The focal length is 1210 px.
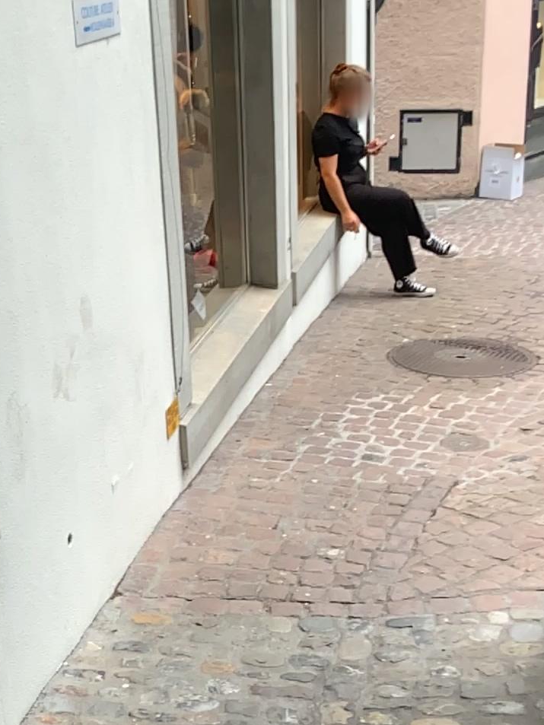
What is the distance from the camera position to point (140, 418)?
12.7 feet

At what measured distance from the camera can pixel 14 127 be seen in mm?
2785

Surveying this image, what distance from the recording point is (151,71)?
391 centimetres

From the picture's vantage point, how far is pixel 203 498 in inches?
168

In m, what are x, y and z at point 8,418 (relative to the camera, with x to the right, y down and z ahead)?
(-0.60, 0.13, 2.75)

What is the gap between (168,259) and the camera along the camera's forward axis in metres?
4.14

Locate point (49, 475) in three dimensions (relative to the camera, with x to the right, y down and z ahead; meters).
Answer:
(-0.56, 0.28, 3.02)

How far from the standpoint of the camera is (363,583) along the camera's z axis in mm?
3609

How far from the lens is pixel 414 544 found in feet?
12.7

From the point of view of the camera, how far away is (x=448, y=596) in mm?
3502

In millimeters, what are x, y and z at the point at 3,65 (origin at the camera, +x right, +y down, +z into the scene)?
(-591, -650, 2716)

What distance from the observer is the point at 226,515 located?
13.5 ft
